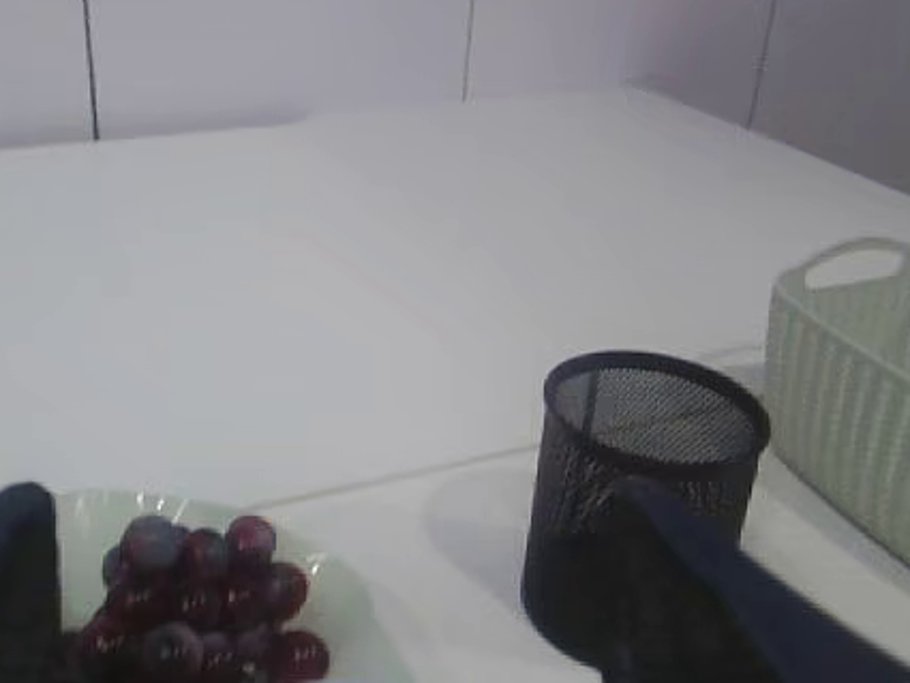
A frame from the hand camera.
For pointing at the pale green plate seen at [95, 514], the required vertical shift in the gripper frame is down.
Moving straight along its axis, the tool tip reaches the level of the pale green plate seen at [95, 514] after 25.1 centimeters.
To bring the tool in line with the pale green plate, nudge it left.
